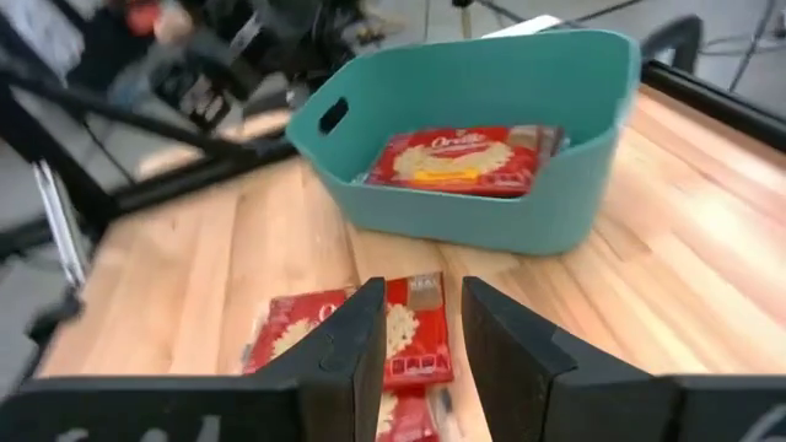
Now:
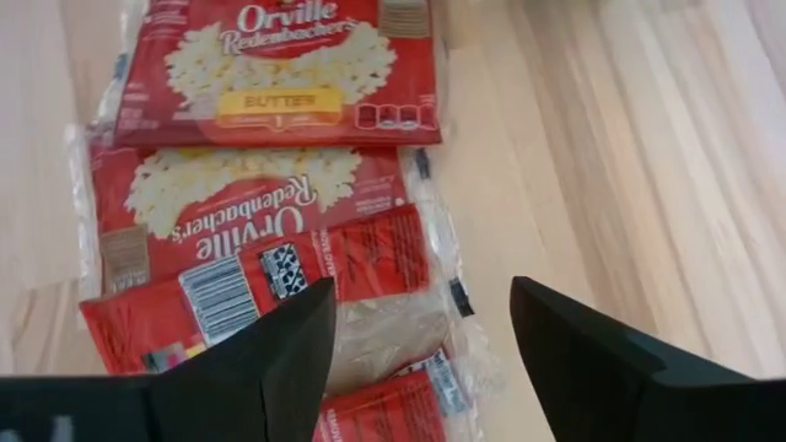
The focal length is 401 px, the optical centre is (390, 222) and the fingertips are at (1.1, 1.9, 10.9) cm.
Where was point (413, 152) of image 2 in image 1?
[438, 391]
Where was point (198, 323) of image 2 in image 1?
out of view
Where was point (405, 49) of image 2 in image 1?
[426, 317]
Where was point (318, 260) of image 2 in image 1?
out of view
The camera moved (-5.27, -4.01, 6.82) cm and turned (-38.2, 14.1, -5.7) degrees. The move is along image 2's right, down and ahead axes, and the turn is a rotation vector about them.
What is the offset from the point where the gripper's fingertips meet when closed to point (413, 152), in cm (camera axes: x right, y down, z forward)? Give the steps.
In image 1: (438, 391)
Lens distortion: small
Corrected for the turn = (438, 391) rotated by (38.2, -14.1, 5.7) degrees = (332, 110)
Disparity in x = 332 - 413 = -81 px
Pixels from centre = 332 - 390 = -58 px
Depth = (focal length * move right - pixels from centre * move ahead) / disparity = (401 * (-5.27) - (-58) * 6.82) / (-81) = (-2113.27 - (-395.56)) / (-81) = -1717.71 / (-81) = 21.2 cm
Right of the camera = (x - centre x) * depth / focal length = (413 - 390) * 21.2 / 401 = 1.2 cm
Down from the camera = (y - centre y) * depth / focal length = (152 - 222) * 21.2 / 401 = -3.7 cm
Offset = (right, down, depth) - fingertips = (1.2, -3.7, 21.2) - (1.1, 1.9, 10.9) = (0.1, -5.6, 10.3) cm
Would closing now pinch that exact spot? no
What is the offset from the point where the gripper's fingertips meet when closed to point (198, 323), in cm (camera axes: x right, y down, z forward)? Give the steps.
In image 1: out of view, so can't triangulate
Depth ~ 17.8 cm
Right of the camera = (x - centre x) * depth / focal length = (198 - 390) * 17.8 / 401 = -8.5 cm
Down from the camera = (y - centre y) * depth / focal length = (323 - 222) * 17.8 / 401 = 4.5 cm
Offset = (right, down, depth) - fingertips = (-8.5, 4.5, 17.8) - (1.1, 1.9, 10.9) = (-9.6, 2.6, 6.9) cm
Would closing now pinch that exact spot? no
